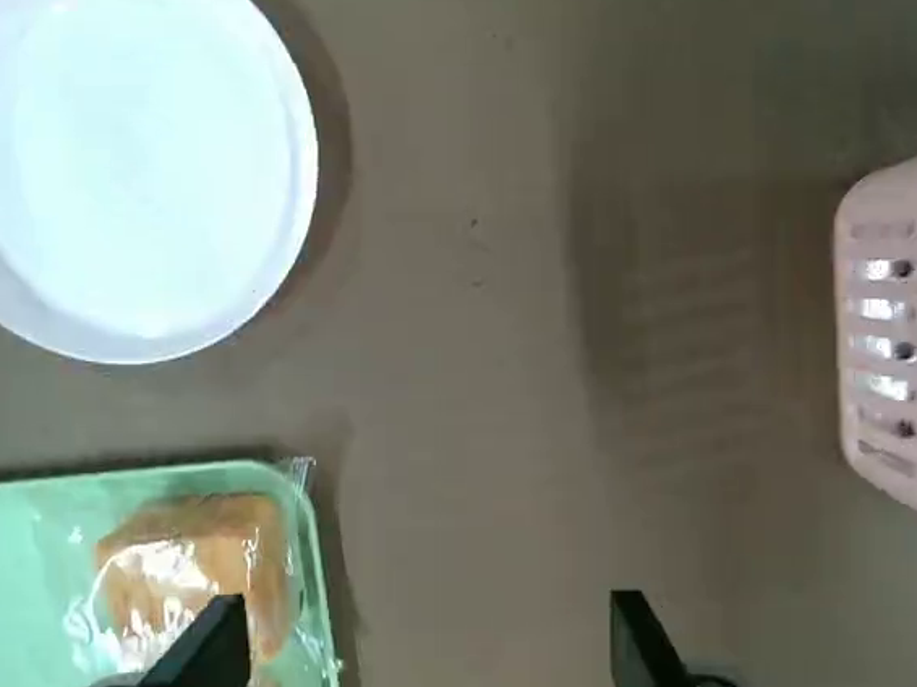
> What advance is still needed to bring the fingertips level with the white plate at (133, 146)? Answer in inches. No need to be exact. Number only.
6
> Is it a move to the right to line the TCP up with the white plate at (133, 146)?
No.
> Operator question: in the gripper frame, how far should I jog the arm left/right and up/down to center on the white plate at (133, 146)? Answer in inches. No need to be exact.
6 to the left / 6 up
